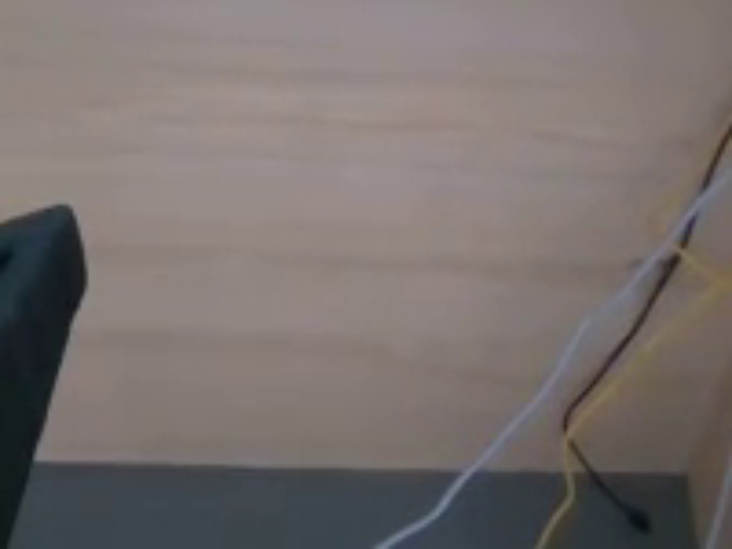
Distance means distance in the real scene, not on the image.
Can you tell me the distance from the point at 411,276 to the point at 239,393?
9.41 inches

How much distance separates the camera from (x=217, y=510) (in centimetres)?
122.2

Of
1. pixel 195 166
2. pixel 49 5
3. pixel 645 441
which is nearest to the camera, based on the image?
pixel 49 5

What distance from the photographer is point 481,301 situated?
3.567 ft

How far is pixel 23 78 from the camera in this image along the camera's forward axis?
0.939 metres

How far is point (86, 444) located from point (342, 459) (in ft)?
0.870

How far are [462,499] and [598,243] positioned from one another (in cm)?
34.1

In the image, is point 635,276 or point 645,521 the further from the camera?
point 645,521

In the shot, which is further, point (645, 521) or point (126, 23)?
point (645, 521)

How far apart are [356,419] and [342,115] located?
1.247 feet

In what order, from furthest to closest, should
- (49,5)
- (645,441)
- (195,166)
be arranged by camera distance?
(645,441) → (195,166) → (49,5)

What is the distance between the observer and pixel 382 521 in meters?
1.216

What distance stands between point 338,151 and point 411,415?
1.120ft

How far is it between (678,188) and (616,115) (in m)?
0.097

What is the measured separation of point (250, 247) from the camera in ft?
3.467

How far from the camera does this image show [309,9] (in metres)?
0.882

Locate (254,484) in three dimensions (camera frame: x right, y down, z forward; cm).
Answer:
(-11.7, 21.9, 124.1)

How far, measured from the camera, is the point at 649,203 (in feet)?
3.264

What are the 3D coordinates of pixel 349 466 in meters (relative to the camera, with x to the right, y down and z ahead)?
(-0.020, 0.204, 1.262)

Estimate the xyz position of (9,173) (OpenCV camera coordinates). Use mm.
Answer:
(-293, -80, 1006)

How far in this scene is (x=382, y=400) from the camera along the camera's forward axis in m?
1.196

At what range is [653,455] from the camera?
1.233 m

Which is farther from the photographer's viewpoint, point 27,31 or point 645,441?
point 645,441
